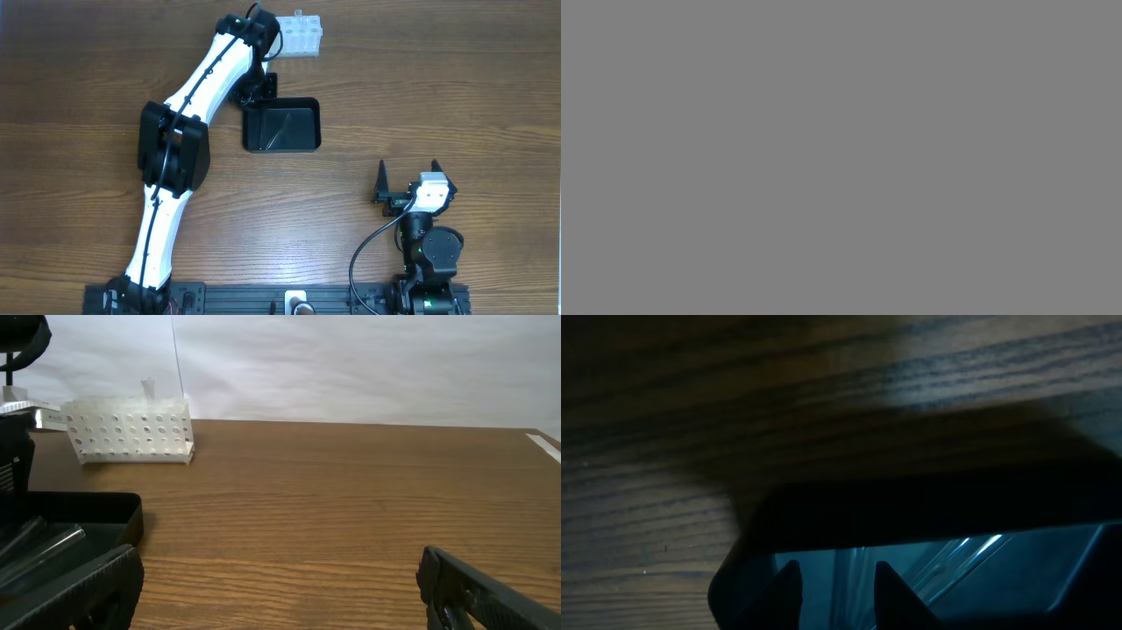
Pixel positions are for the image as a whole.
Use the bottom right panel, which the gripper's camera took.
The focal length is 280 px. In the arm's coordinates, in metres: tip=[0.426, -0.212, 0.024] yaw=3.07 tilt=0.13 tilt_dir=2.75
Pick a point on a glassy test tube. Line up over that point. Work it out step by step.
Glassy test tube: pixel (850, 578)
Going straight down, the gripper lands at: (829, 519)
Offset right in the picture ≈ 0.011 m
Offset up in the picture ≈ -0.035 m
Picture right, in the arm's axes = (cos(yaw), sin(yaw)) = (cos(3.07), sin(3.07)) = (-0.997, 0.072)
Picture up, in the arm's axes = (-sin(yaw), cos(yaw)) = (-0.072, -0.997)
Move = offset right · picture right + offset up · picture up = 0.011 · (-0.997, 0.072) + (-0.035) · (-0.072, -0.997) = (-0.008, 0.036) m
Goal = tip + move = (0.426, -0.212) + (-0.008, 0.036) = (0.418, -0.176) m
Length of the move = √((-0.008)² + 0.036²) = 0.037 m
Lined up before moving (within 0.02 m)? 0.037 ≥ 0.02, so no
